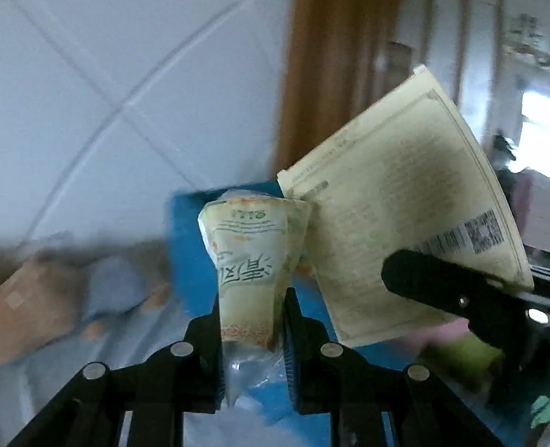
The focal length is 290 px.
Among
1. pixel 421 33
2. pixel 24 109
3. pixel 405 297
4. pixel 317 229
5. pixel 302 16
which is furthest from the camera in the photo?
pixel 421 33

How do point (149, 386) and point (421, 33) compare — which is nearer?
point (149, 386)

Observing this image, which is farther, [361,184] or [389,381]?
[361,184]

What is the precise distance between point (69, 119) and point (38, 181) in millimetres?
137

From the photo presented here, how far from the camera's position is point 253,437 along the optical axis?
370mm

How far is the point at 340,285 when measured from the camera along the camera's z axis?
12.3cm

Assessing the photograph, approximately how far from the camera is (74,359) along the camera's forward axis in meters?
0.411

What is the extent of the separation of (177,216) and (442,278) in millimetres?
423

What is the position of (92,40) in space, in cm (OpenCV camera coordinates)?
(-34.1, -35.1, 38.7)

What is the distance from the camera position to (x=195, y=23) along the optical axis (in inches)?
20.83

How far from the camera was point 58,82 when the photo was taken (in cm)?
37.7

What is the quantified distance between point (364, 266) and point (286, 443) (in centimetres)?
41.9

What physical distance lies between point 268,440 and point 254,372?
398mm

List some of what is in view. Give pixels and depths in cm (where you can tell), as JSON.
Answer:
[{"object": "white tiled wall", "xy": [91, 69], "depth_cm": 41.5}, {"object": "pale green snack packet", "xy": [253, 261]}, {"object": "box", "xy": [409, 228]}, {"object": "tan plush toy", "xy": [25, 317], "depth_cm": 34.1}]

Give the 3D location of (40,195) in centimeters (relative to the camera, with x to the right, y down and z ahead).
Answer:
(-46.3, -5.5, 43.2)

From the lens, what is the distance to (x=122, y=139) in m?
0.533

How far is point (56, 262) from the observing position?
0.442m

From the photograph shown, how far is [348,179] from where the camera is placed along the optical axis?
118 mm
